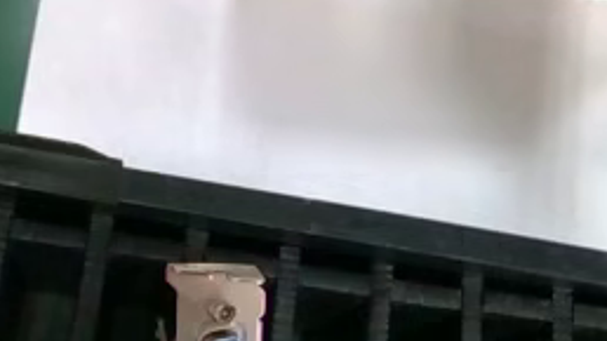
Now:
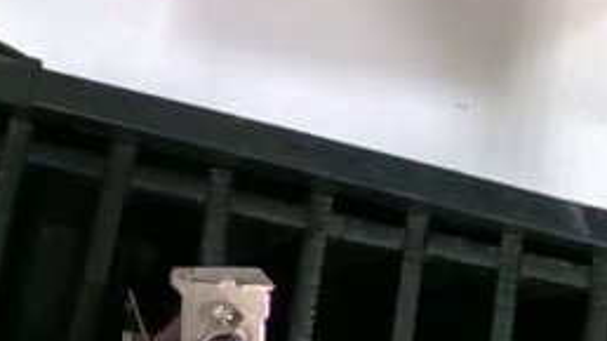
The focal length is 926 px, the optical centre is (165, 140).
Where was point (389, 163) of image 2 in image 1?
[442, 230]
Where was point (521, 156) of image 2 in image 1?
[557, 211]
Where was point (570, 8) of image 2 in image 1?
[593, 67]
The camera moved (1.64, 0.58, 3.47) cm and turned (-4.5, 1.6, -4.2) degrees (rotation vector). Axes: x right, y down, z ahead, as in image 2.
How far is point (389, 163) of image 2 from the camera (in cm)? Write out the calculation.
Same point in image 1: (442, 230)
Lens distortion: small
Corrected for the turn = (442, 230) rotated by (4.5, -1.6, 4.2) degrees = (408, 175)
Disparity in x = 408 − 389 = 19 px
Pixels from centre = 408 − 165 = 243 px
Depth = (focal length × move right − pixels from centre × move ahead) ÷ disparity = (926 × 1.64 − 243 × 3.47) ÷ 19 = (1518.64 − 843.21) ÷ 19 = 675.43 ÷ 19 = 35.5 cm
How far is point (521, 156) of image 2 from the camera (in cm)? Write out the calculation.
Same point in image 1: (557, 211)
Lens distortion: small
Corrected for the turn = (557, 211) rotated by (4.5, -1.6, 4.2) degrees = (522, 165)
Disparity in y = 165 − 156 = 9 px, too small to triangulate
Estimated depth ≈ 50.5 cm
